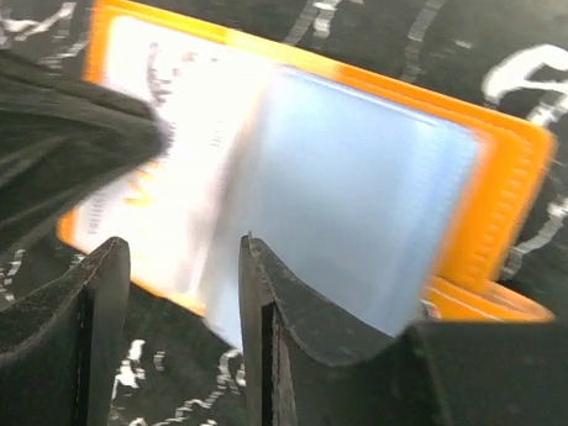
Question: Estimate how far from the lens point (432, 130) is. Measure in cm. Leave out the unit.
Answer: 13.9

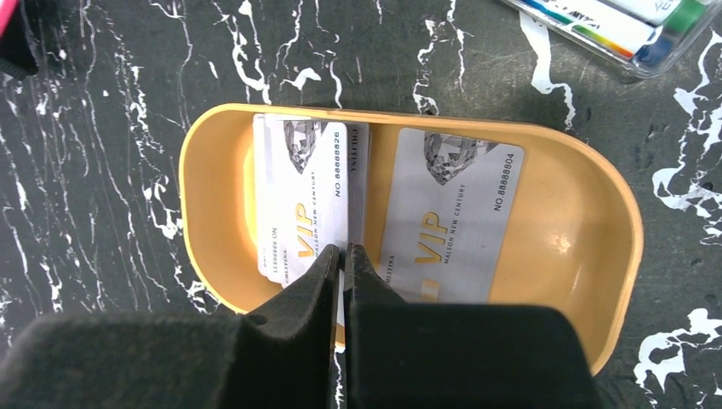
Question: Estimate how far from the lens point (241, 281) is. Measure in cm. Leave out the unit.
Answer: 19.8

